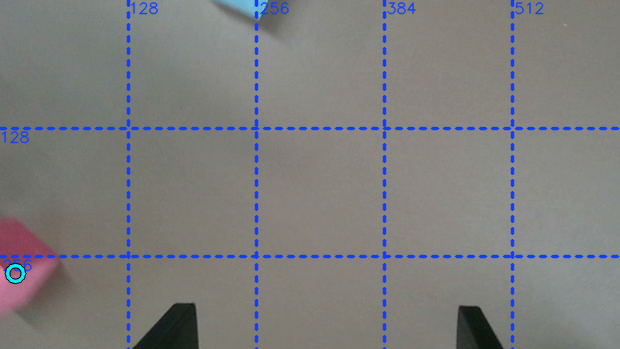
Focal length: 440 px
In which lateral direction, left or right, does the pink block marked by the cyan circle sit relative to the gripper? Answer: left
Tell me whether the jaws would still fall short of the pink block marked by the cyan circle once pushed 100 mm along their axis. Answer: yes
